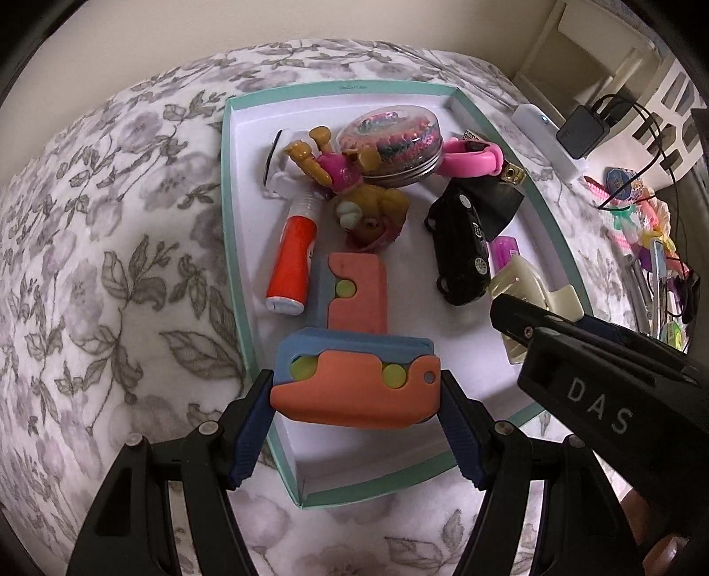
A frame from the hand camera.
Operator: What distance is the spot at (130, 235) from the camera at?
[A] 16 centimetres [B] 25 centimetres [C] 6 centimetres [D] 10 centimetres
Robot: [A] 16 centimetres
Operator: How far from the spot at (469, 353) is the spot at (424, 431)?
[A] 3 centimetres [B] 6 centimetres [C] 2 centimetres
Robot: [B] 6 centimetres
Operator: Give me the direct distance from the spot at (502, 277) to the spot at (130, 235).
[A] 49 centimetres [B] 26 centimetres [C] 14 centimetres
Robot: [B] 26 centimetres
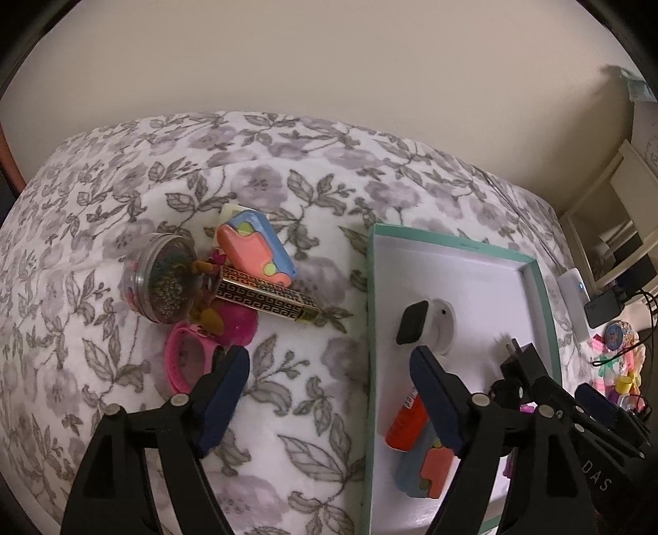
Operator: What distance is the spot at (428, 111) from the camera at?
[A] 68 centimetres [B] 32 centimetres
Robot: [B] 32 centimetres
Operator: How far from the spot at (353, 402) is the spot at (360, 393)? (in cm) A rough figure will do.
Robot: 1 centimetre
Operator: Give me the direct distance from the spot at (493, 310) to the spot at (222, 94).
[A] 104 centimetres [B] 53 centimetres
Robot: [B] 53 centimetres
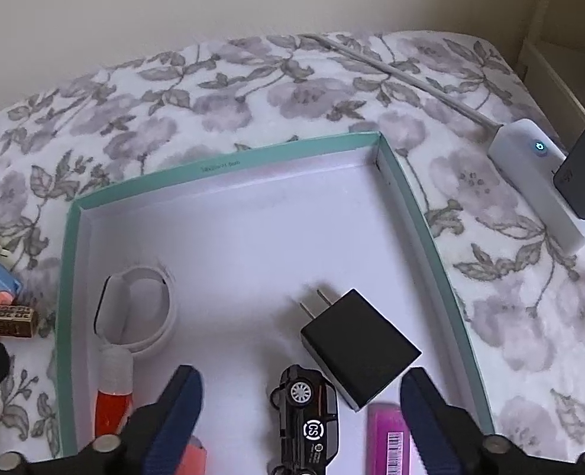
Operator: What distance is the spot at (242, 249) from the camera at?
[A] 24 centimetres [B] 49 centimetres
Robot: [A] 24 centimetres
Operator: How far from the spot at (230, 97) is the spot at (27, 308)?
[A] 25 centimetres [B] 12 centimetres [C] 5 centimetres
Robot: [A] 25 centimetres
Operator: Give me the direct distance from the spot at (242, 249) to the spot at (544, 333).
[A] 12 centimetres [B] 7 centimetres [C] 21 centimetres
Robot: [C] 21 centimetres
